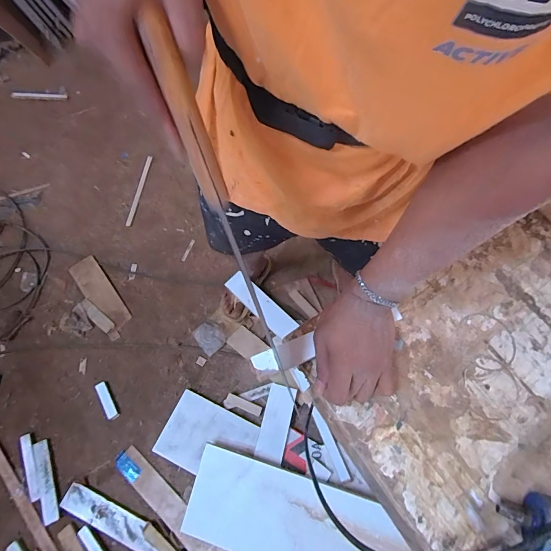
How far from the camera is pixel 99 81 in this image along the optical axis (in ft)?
5.664

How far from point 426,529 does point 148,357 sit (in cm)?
101.5

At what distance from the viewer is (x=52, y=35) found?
1694 mm

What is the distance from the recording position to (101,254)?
4.430 feet

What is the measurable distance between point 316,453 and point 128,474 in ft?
1.873

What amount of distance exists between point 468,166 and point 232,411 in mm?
1044

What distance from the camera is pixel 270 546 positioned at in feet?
3.038

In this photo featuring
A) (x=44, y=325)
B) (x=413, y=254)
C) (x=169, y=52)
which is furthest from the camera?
(x=44, y=325)

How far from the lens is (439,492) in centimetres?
37.8

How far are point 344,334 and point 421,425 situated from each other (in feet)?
0.486

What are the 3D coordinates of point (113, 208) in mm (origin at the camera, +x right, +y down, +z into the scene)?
(-667, -275, 1423)

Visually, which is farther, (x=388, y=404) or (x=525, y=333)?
(x=525, y=333)

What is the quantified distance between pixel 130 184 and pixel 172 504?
46.98 inches

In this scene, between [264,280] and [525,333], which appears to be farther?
[264,280]

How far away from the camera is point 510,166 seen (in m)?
0.234

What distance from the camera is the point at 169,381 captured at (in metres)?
1.147

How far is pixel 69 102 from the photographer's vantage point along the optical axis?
1.678 metres

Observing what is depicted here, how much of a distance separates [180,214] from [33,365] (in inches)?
29.13

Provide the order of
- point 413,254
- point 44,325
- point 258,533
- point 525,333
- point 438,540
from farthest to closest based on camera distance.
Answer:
point 44,325 → point 258,533 → point 525,333 → point 438,540 → point 413,254

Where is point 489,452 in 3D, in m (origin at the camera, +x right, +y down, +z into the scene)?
(0.245, 0.203, 0.396)

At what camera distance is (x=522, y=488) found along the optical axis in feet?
1.251

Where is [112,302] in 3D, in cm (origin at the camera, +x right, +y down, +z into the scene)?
(-59.8, 10.1, 127.0)

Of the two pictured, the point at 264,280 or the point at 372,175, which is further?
the point at 264,280
